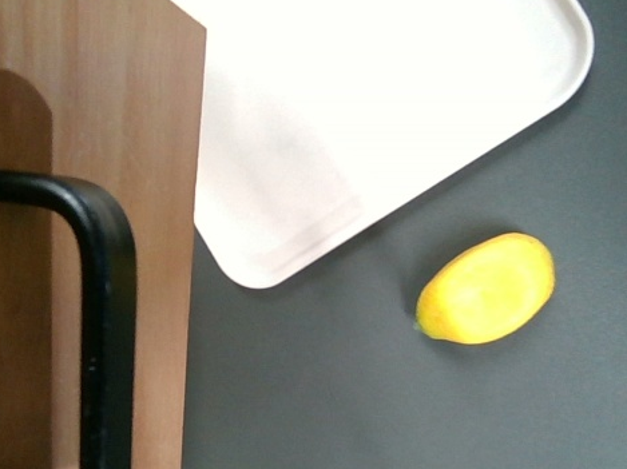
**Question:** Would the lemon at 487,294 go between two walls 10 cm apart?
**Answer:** Yes.

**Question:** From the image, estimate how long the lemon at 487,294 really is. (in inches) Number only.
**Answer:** 3.3

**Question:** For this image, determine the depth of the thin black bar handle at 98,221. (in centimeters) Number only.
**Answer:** 11.0

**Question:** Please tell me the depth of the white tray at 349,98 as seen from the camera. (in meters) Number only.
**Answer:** 0.334

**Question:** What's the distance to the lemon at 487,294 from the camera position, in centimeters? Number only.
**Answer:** 29.6

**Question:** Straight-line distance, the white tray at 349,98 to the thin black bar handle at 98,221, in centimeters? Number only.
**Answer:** 26.7

